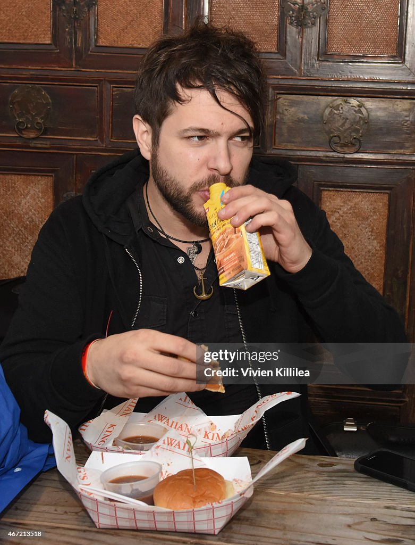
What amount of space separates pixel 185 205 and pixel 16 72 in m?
1.26

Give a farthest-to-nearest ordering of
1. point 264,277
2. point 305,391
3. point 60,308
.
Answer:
point 305,391 > point 60,308 > point 264,277

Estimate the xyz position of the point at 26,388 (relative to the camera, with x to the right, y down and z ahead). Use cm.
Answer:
(-32, 20, 100)

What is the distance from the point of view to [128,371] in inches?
33.8

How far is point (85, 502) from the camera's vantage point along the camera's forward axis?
2.45 feet

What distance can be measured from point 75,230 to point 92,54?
112cm

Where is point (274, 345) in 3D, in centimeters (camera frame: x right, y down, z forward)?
(16, 18, 138)

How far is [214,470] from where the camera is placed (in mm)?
837

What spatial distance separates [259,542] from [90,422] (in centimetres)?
34

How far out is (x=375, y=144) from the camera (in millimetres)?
2088

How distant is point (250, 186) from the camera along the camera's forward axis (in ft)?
3.59

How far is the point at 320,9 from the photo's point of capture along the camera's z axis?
2.05 metres

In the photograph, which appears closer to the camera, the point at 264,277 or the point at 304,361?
the point at 264,277

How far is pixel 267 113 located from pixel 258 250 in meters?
1.28

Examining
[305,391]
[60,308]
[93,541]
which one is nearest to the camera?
[93,541]

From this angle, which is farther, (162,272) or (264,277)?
(162,272)

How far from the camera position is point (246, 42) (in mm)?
1403

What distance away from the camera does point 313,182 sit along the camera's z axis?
7.05ft

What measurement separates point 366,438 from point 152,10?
168 cm

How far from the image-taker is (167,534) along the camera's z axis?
0.74m

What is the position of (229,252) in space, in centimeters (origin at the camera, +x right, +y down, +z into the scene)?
(4, -3, 96)

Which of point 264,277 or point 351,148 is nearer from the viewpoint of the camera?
point 264,277

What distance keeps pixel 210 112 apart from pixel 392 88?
1067 millimetres
